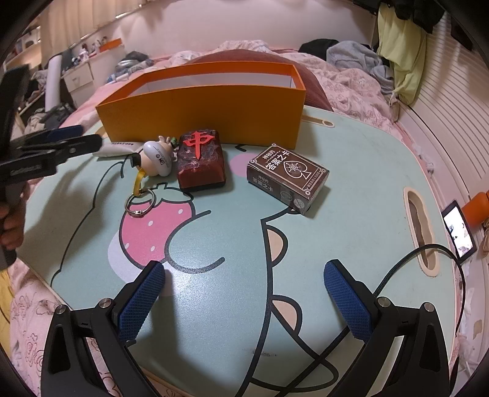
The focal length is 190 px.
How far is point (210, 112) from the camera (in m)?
0.157
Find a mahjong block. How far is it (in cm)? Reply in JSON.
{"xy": [202, 160], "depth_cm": 13.6}
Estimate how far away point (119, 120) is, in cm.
16.7
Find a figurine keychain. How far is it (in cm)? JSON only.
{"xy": [156, 160], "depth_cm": 14.1}
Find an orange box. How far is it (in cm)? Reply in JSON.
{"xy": [202, 111], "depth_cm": 15.7}
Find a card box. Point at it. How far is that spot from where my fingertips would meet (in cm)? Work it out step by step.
Where the fingertips would meet: at (245, 259), depth ~ 12.9 cm
Card box: at (287, 177), depth ~ 13.2 cm
Forward = object depth - fingertip depth = 13.2 - 12.9 = 0.3 cm
Right of the fingertips ~ 3.0 cm
Down from the fingertips ~ -5.8 cm
Distance = sqrt(forward**2 + right**2 + down**2) = sqrt(0.3**2 + 3.0**2 + (-5.8)**2) = 6.5 cm
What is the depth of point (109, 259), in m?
0.114
